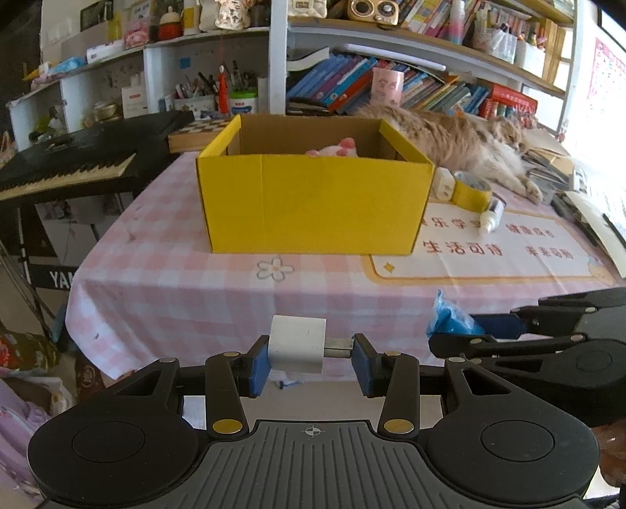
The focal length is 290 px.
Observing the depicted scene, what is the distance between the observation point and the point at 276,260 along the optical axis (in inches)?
12.34

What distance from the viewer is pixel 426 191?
27.6 centimetres

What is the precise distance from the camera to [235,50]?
750 mm

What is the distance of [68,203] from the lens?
0.839 m

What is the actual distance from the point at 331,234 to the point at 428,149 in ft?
1.338

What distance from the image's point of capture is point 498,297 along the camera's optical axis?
0.291 m

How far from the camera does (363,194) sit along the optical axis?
27.6 centimetres

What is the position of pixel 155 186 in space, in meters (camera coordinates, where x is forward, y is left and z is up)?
(0.449, 0.283, 0.148)

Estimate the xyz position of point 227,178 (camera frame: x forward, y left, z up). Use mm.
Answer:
(258, 82, 86)

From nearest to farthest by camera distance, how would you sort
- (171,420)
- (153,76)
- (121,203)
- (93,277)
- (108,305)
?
1. (171,420)
2. (93,277)
3. (108,305)
4. (153,76)
5. (121,203)

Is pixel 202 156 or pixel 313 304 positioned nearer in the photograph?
pixel 202 156

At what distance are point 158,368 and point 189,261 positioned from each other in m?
0.241

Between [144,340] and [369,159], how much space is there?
0.367 meters

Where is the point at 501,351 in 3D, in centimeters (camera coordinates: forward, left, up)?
(12.5, -9.8, -4.3)

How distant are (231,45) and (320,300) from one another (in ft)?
3.117

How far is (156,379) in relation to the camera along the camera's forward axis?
3.18 inches

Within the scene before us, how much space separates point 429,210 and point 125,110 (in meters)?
0.955

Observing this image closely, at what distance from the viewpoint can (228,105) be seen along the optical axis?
723 millimetres

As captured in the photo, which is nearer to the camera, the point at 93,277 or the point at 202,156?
the point at 202,156

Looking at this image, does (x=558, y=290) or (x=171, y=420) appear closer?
(x=171, y=420)

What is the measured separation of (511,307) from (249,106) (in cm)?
78.8

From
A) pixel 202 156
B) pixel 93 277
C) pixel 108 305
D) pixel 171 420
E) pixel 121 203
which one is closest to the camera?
pixel 171 420

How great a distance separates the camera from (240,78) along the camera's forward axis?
75.6cm
